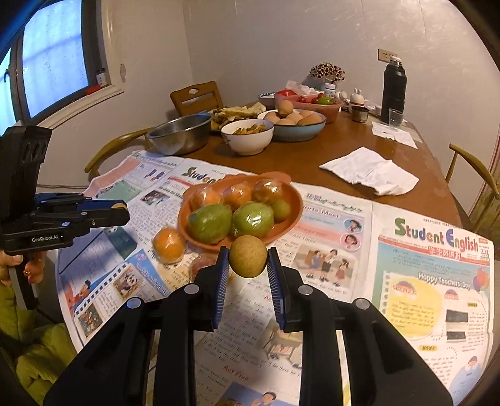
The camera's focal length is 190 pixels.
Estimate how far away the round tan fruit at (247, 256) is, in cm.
11.9
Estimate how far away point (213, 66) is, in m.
1.102
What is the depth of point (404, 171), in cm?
30.9
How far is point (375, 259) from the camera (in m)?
0.180
